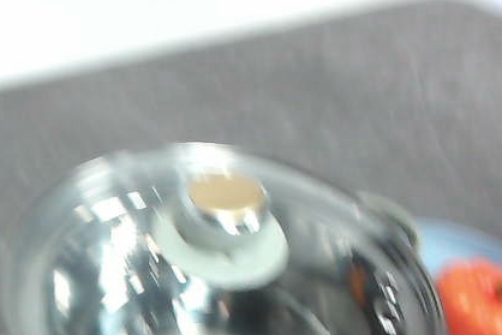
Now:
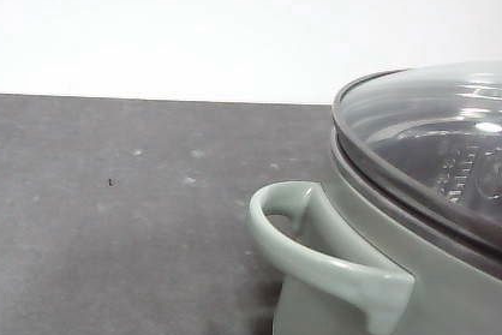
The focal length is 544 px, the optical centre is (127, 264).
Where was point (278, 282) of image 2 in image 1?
hidden
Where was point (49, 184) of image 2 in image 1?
out of view
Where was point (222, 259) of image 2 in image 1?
out of view
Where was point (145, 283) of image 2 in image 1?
out of view
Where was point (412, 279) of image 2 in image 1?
out of view
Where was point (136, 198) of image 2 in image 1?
out of view
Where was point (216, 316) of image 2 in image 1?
out of view
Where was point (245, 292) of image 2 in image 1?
out of view
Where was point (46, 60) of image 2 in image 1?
out of view
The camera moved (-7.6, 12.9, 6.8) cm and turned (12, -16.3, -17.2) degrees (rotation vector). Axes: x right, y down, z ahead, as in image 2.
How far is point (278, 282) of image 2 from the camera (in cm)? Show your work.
Same point in image 1: hidden, so can't triangulate
Depth ≈ 38.1 cm
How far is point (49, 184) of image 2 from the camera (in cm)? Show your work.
Same point in image 1: out of view, so can't triangulate
Depth ≈ 50.3 cm
